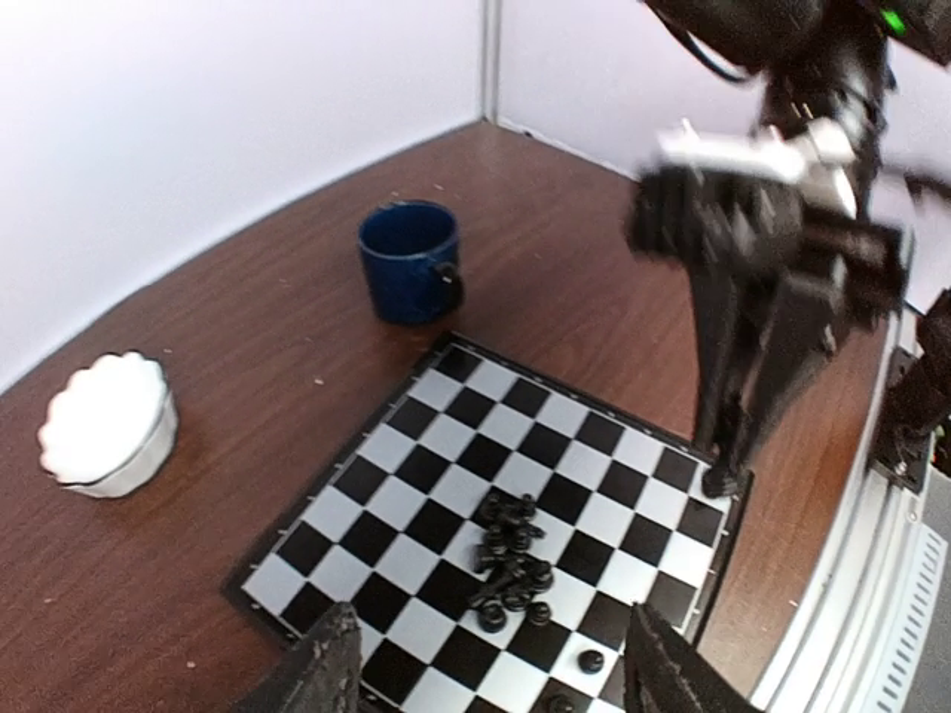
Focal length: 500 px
**Question:** Based on this photo, what's the distance between the mug at (410, 236) and the small glossy black pawn at (494, 617) (m)?
**Answer:** 0.342 metres

**Question:** The small glossy black pawn at (494, 617) or the mug at (410, 236), farther from camera?
**Answer:** The mug

**Question:** Check whether the mug at (410, 236) measures more than 0.2 metres from side to side. True or false?
**Answer:** False

